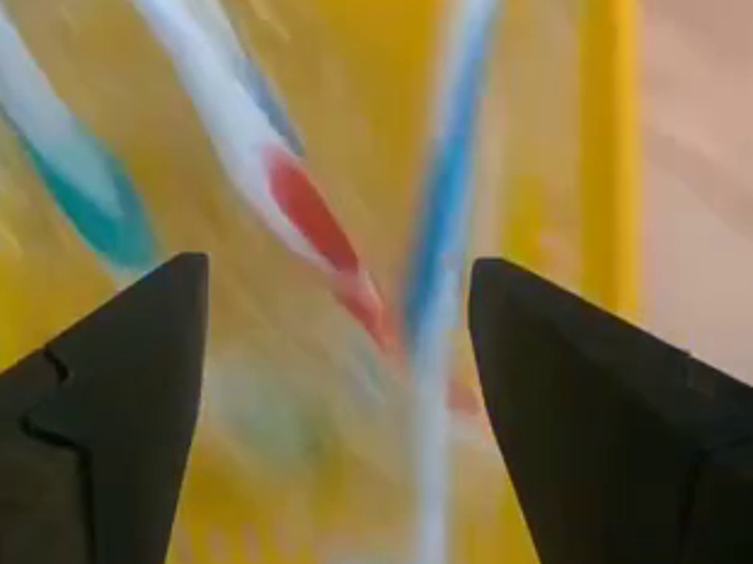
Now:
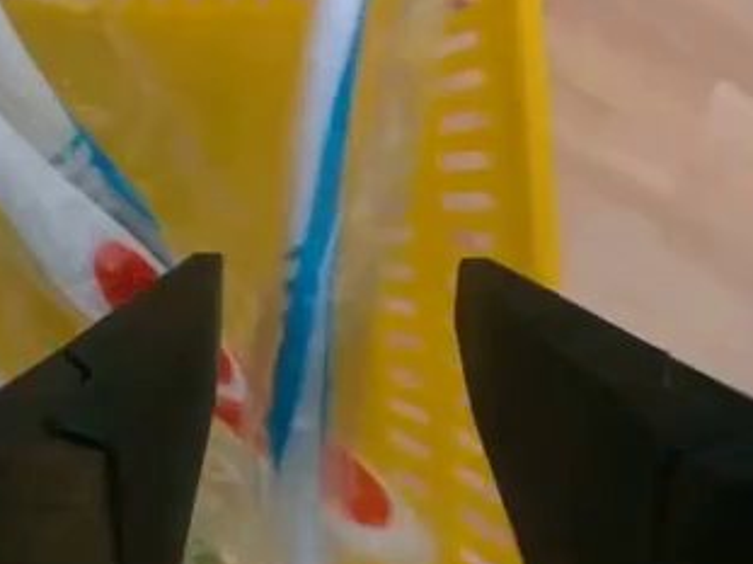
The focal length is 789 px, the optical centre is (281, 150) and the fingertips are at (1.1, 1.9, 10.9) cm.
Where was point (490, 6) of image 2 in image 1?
out of view
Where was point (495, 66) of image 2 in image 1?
[595, 47]
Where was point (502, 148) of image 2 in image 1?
[594, 117]
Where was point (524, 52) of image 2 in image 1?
[621, 38]
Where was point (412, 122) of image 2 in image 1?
[522, 92]
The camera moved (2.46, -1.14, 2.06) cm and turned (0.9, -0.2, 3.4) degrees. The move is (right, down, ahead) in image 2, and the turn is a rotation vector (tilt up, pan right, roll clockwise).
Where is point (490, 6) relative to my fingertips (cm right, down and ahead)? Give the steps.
Match in image 1: out of view, so can't triangulate
Depth by eye ≈ 12.9 cm
Right of the camera = (x - centre x) × depth / focal length = (490 - 281) × 12.9 / 789 = 3.4 cm
Down from the camera = (y - centre y) × depth / focal length = (6 - 150) × 12.9 / 789 = -2.4 cm
Offset = (right, down, depth) - fingertips = (3.4, -2.4, 12.9) - (1.1, 1.9, 10.9) = (2.3, -4.3, 2.0) cm
Would closing now pinch that exact spot? no
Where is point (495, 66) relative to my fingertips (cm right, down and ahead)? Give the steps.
Match in image 1: (595, 47)
Lens distortion: small
Without the rotation = (595, 47) rotated by (-0.9, 0.2, -3.4) degrees = (591, 41)
Parallax in x = 591 - 495 = 96 px
Pixels from centre = 591 - 281 = 310 px
Depth = (focal length × move right - pixels from centre × move ahead) / parallax = (789 × 2.46 - 310 × 2.06) / 96 = (1940.94 - 638.6) / 96 = 1302.34 / 96 = 13.6 cm
Right of the camera = (x - centre x) × depth / focal length = (495 - 281) × 13.6 / 789 = 3.7 cm
Down from the camera = (y - centre y) × depth / focal length = (66 - 150) × 13.6 / 789 = -1.4 cm
Offset = (right, down, depth) - fingertips = (3.7, -1.4, 13.6) - (1.1, 1.9, 10.9) = (2.6, -3.3, 2.7) cm
Would closing now pinch that exact spot? no
